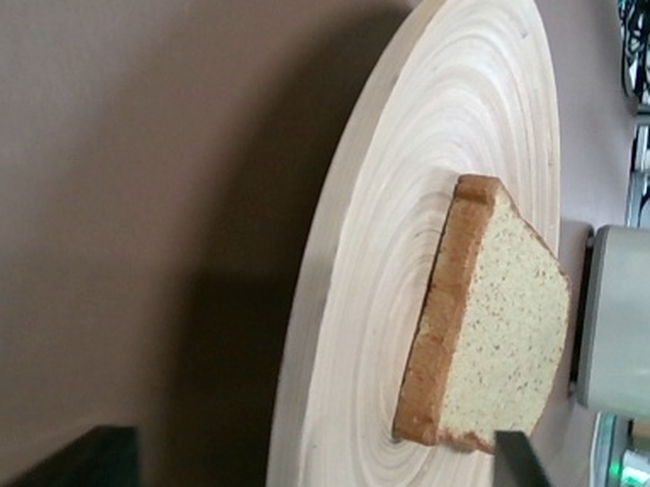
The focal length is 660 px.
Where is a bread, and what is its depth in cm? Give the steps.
Pixel: (485, 351)
Opposite edges: (460, 447), (521, 220)
Size in pixels = √((521 - 460)² + (447 - 220)²) = 235 px
Real size ≈ 10.4 cm
Distance = focal length · real size / size in pixels = 660 · 10.4 / 235 = 29.2 cm
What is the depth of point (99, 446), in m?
0.138
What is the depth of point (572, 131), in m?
0.668
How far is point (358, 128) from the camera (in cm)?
15.4
